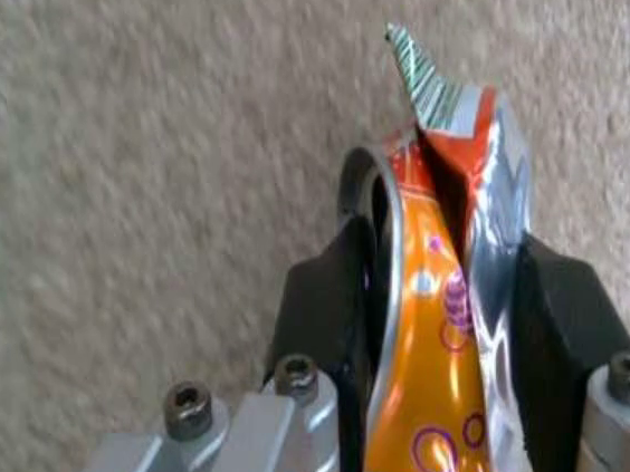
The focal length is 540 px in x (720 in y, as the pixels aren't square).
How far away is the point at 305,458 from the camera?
0.266 ft

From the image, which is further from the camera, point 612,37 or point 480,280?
point 612,37

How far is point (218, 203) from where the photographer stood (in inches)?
5.54

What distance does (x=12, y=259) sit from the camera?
12.3cm

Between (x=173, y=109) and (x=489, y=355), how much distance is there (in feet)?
0.29

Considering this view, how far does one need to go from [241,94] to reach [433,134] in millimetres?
55

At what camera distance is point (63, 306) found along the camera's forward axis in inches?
4.90

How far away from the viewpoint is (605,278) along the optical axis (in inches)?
7.42

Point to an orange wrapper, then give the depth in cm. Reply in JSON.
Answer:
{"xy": [432, 354], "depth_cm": 10.9}

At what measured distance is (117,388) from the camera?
0.413 ft

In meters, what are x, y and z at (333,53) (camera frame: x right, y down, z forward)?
(0.006, -0.040, 0.160)

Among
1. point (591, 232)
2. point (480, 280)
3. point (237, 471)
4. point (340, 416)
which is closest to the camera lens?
point (237, 471)

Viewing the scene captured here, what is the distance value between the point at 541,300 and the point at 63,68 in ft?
0.37

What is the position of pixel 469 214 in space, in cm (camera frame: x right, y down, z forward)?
(3.3, -0.3, 11.2)

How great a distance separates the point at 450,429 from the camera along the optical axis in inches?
4.27

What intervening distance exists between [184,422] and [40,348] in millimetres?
53

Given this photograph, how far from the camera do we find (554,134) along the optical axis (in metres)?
0.19

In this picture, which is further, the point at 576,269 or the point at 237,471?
the point at 576,269
